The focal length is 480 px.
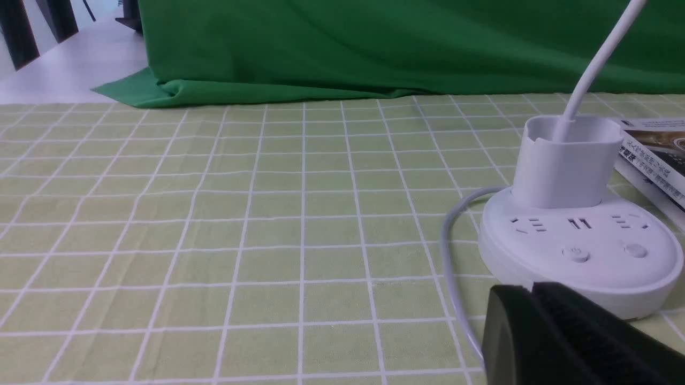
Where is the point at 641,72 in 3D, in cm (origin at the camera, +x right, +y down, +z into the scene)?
(38.6, -16.3, 63.1)

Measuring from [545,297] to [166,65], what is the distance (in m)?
0.61

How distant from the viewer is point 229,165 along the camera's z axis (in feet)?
1.56

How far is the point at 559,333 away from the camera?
0.09 metres

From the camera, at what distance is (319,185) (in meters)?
0.45

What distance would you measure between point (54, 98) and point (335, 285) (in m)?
0.50

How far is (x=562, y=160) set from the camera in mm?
341

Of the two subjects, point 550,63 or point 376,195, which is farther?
point 550,63

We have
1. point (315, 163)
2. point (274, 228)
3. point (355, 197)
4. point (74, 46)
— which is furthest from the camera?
point (74, 46)

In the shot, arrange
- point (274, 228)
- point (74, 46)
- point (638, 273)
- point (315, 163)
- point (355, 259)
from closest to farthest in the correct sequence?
point (638, 273) < point (355, 259) < point (274, 228) < point (315, 163) < point (74, 46)

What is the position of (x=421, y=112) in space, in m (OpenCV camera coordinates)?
(0.094, -0.105, 0.588)

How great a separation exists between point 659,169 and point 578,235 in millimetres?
141

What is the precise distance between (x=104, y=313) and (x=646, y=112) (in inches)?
23.81

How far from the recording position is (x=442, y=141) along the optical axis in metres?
0.52

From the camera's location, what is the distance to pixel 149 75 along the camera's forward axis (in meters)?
0.68

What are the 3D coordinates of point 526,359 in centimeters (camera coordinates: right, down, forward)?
(3.3, 2.9, 8.8)

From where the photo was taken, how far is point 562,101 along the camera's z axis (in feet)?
2.01

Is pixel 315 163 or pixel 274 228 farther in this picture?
pixel 315 163

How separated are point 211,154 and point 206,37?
18.0 centimetres

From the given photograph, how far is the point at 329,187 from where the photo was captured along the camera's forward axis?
1.457ft

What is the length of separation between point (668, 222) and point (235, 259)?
1.146 ft

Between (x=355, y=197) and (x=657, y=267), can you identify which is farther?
(x=355, y=197)

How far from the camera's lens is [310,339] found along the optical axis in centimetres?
29.5
